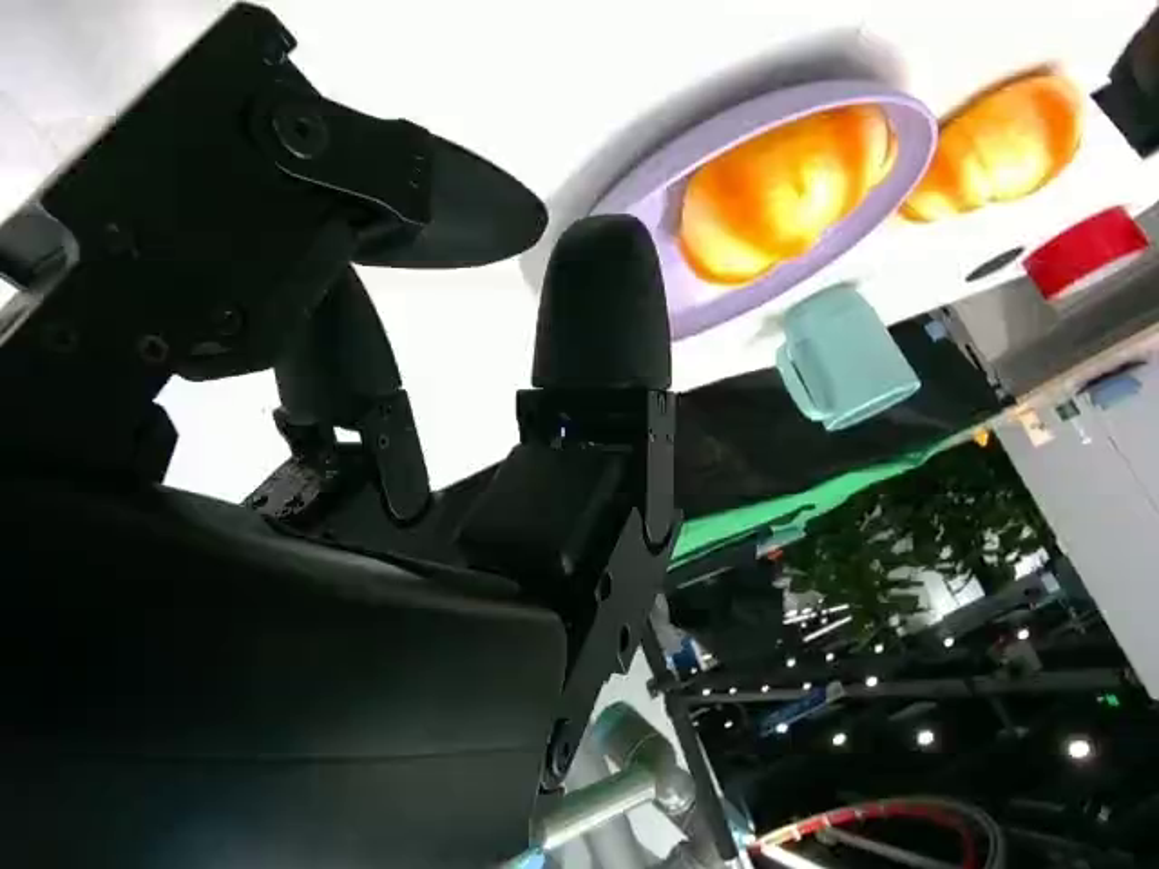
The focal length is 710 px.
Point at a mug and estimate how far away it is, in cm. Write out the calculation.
Location: (842, 366)
Edges: (788, 392), (885, 329)
Span in the image = √((885 − 788)² + (392 − 329)²) = 116 px
Real span ≈ 8.6 cm
Depth = focal length × real span ÷ span in the image = 710 × 8.6 ÷ 116 = 52.6 cm
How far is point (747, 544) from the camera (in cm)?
149.0
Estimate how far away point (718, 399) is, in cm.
100.1
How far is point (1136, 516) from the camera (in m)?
2.169
